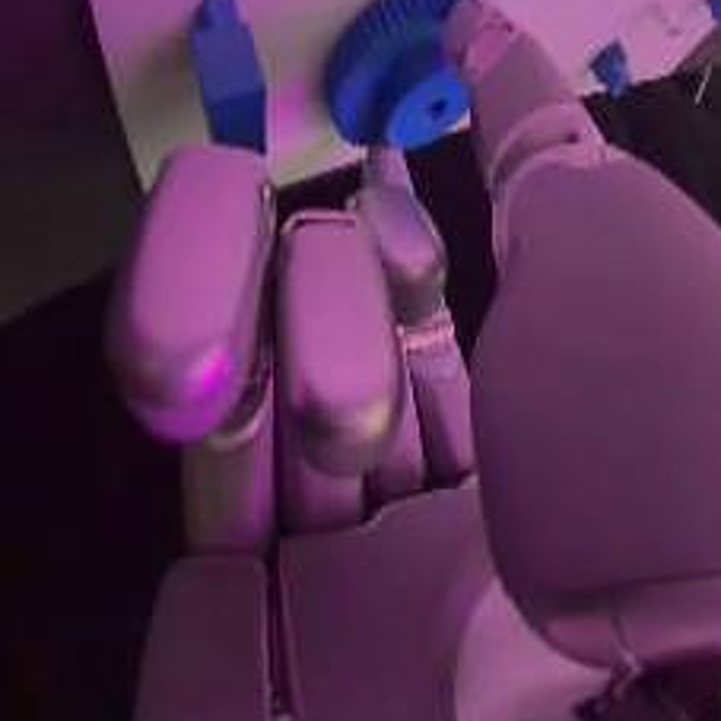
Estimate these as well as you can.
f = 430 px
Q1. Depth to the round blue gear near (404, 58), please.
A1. That's 10.8 cm.

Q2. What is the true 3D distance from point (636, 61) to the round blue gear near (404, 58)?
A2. Around 21.5 cm, point to point.

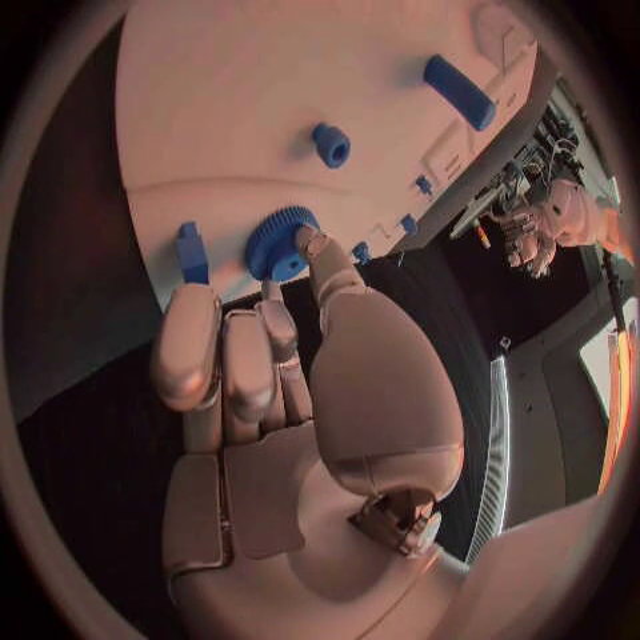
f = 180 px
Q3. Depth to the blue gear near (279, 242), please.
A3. That's 11.6 cm.

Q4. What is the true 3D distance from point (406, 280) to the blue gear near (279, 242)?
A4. Around 117.0 cm, point to point.

